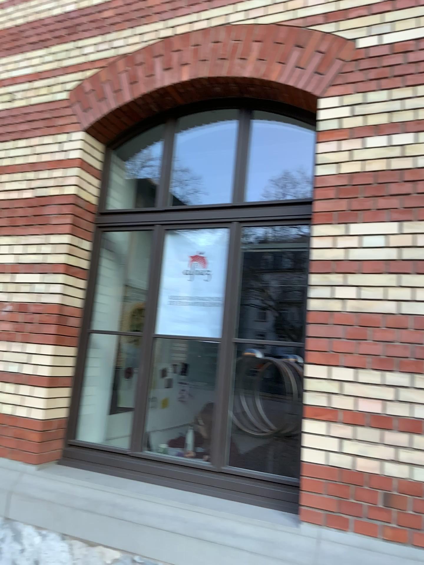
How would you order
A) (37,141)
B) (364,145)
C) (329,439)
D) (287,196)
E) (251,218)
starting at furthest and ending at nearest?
(287,196), (37,141), (251,218), (364,145), (329,439)

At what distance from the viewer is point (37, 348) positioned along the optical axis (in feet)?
10.5

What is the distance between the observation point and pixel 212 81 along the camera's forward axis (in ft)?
10.1

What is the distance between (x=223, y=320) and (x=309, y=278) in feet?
2.20

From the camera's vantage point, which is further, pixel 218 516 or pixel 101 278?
pixel 101 278

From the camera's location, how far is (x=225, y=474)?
9.05 ft

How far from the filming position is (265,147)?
4.40m

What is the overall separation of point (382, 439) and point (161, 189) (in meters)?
2.57

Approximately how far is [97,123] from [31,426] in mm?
2179

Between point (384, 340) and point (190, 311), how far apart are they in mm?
1310

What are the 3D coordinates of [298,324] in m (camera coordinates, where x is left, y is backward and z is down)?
(-0.48, -2.56, 0.26)

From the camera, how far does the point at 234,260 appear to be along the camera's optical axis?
9.90 feet

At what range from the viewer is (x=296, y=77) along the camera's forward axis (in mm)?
2854

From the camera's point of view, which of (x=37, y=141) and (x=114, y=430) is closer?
(x=37, y=141)

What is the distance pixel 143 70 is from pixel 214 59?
54 cm

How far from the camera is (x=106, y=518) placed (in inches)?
105

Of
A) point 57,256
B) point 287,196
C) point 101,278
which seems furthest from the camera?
point 287,196

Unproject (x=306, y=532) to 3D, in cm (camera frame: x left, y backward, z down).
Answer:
(-48, -233, 127)

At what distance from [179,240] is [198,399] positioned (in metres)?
1.73

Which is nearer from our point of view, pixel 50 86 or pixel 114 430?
pixel 50 86

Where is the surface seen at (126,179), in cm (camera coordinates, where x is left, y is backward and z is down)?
(84, -462, -96)

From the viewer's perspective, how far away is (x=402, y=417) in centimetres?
227

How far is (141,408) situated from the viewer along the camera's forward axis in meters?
3.07
